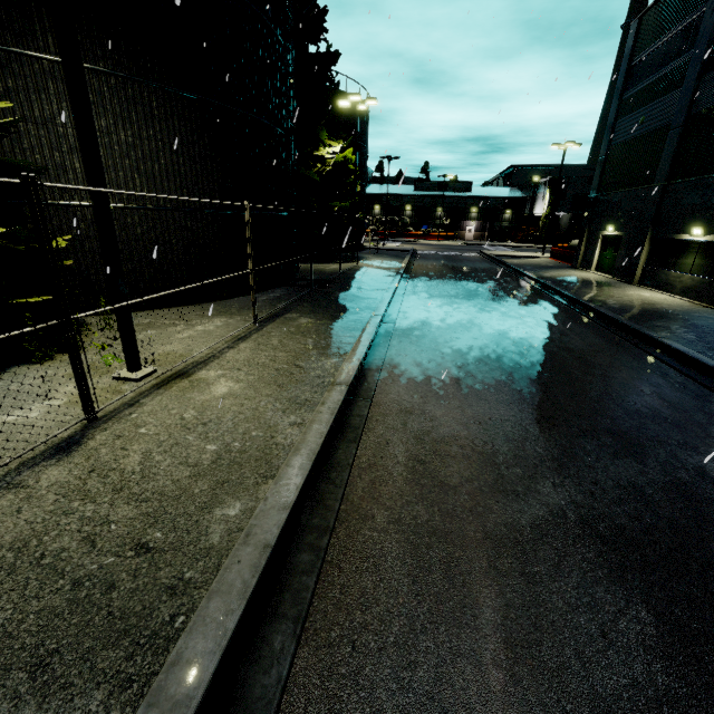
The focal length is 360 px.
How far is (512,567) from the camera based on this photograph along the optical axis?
3.29 m

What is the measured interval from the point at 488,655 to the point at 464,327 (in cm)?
915

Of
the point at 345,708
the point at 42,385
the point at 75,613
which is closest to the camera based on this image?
the point at 345,708

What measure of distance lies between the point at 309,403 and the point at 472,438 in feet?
9.33

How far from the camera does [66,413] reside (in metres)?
5.28

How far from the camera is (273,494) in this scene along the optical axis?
12.0ft

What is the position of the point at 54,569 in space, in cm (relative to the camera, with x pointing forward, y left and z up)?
(328, 278, -195)

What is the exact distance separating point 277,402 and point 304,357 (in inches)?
82.5

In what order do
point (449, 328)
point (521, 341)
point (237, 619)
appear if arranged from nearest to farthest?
point (237, 619) → point (521, 341) → point (449, 328)

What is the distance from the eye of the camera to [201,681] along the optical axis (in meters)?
2.17

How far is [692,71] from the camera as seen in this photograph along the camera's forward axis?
660 inches

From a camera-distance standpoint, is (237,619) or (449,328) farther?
(449,328)

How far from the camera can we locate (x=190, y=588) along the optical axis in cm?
320

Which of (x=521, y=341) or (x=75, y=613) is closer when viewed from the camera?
(x=75, y=613)

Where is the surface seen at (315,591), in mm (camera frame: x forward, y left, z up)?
(3008, 352, -1979)

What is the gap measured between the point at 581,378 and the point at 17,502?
360 inches

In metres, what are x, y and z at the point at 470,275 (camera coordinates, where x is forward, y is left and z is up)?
(22.33, -7.08, 5.13)

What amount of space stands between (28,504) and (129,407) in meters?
1.92

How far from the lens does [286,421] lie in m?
5.85

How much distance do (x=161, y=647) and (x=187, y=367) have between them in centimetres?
507

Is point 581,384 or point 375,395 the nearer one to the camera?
point 375,395

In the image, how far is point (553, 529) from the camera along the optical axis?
12.2 ft

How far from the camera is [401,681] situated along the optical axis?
2445mm
